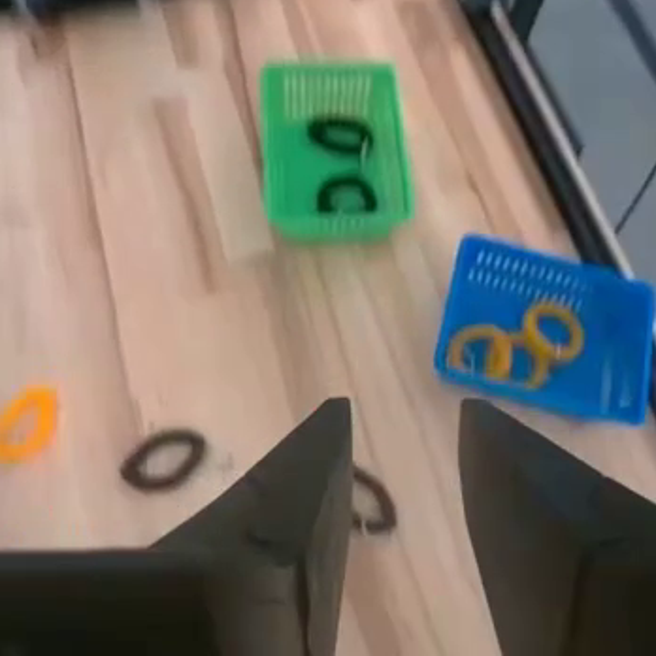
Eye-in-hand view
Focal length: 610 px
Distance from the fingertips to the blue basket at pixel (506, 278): 0.404 meters.
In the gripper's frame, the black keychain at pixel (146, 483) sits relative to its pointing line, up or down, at 0.204 meters down.
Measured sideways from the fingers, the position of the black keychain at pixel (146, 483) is 0.157 meters to the left.
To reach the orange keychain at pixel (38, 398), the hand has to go left.
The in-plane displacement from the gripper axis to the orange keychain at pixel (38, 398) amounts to 0.243 meters to the left and 0.156 meters down.
